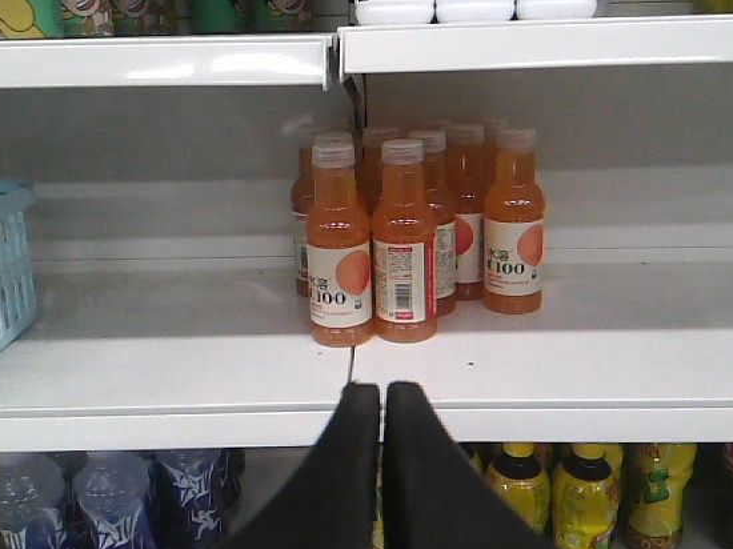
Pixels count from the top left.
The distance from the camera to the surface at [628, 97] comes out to 79.1 centimeters.
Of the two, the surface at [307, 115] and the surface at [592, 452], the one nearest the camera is the surface at [592, 452].
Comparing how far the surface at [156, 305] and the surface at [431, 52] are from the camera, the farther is the surface at [156, 305].
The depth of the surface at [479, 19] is 52.0 centimeters.
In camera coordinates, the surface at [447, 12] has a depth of 52.6 centimeters.
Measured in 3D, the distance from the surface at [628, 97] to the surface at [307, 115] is 39.0 centimeters.
